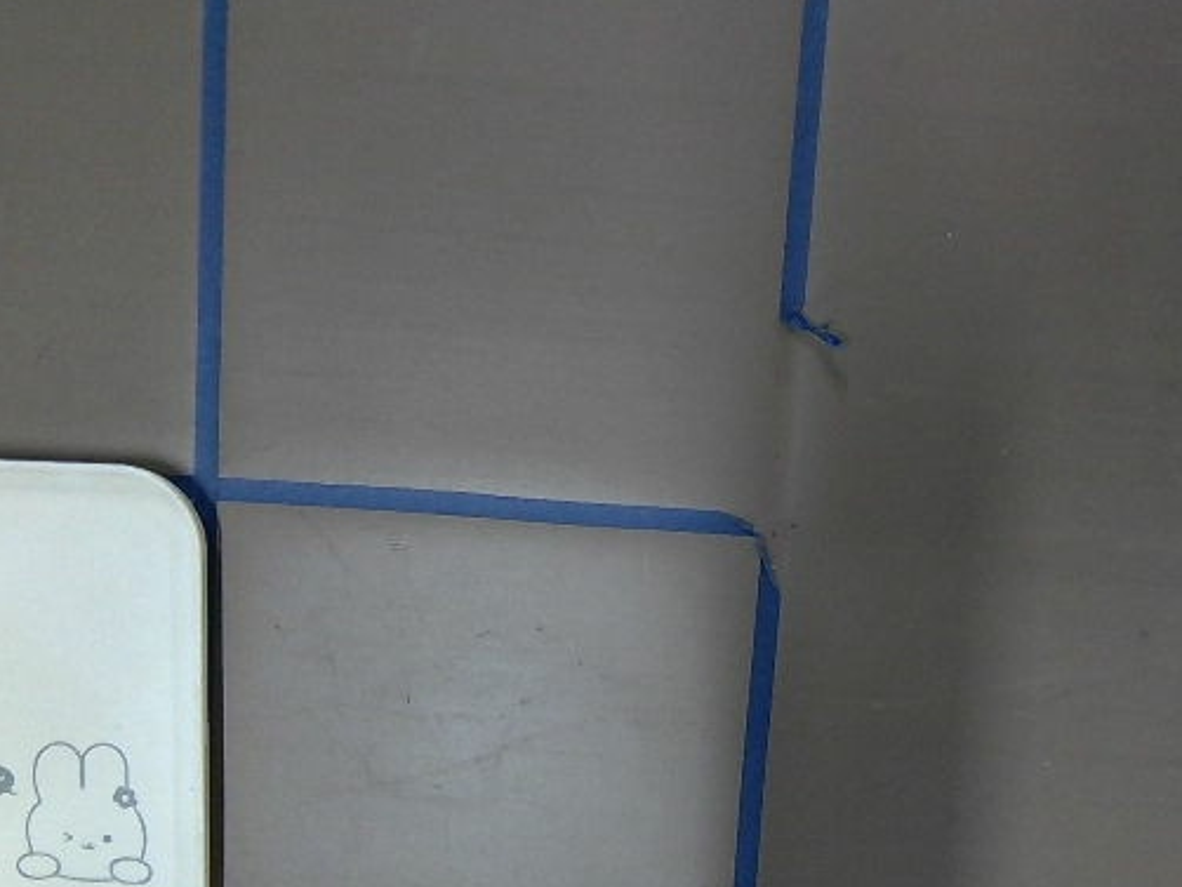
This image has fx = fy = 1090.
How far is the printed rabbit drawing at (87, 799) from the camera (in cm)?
49.6
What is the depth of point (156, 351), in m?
0.456
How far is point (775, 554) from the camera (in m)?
0.463
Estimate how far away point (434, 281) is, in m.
0.451
